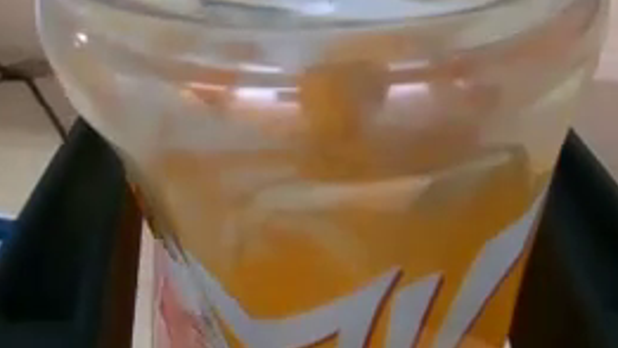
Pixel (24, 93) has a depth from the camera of 598 millimetres.
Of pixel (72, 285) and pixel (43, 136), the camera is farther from pixel (43, 136).
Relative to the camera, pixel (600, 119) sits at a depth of 503 millimetres.
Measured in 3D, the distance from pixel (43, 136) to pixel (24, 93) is 76 millimetres.
